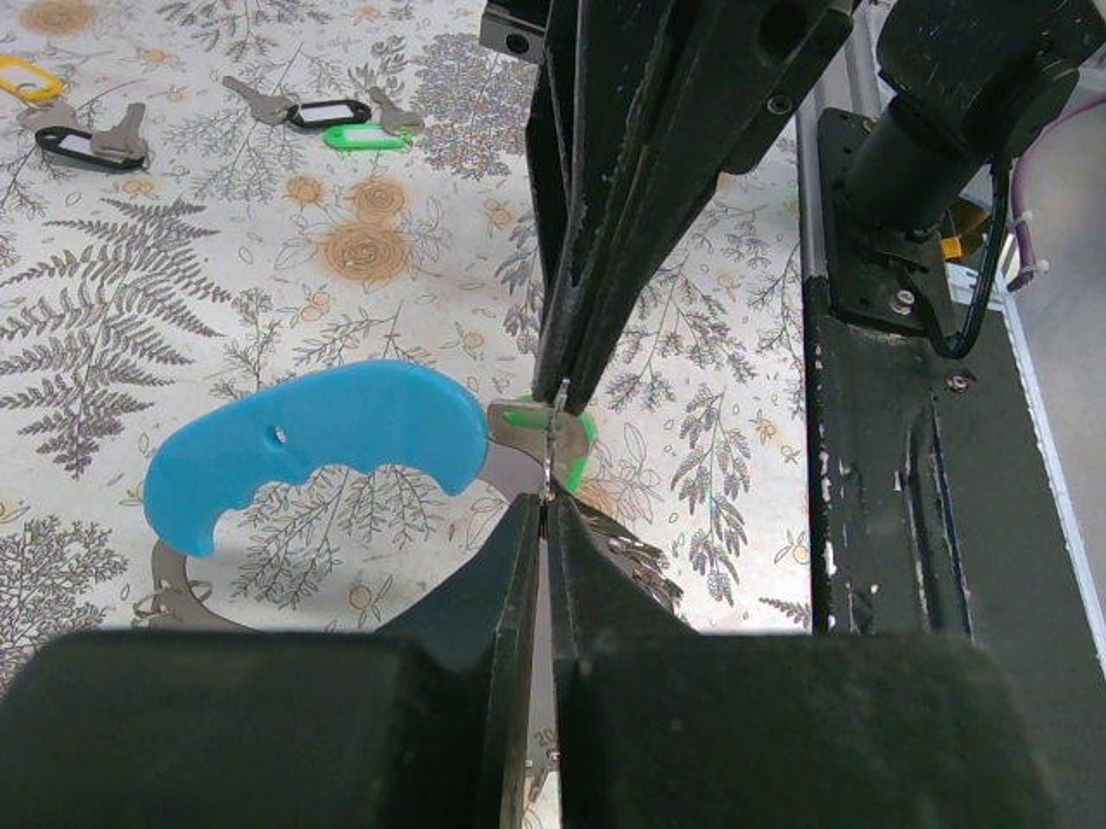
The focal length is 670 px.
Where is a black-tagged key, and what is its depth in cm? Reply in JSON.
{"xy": [324, 113], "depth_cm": 38.4}
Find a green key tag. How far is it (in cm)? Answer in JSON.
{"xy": [348, 137], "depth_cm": 38.1}
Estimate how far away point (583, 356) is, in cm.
13.8
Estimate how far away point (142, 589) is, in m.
0.24
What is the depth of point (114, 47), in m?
0.39
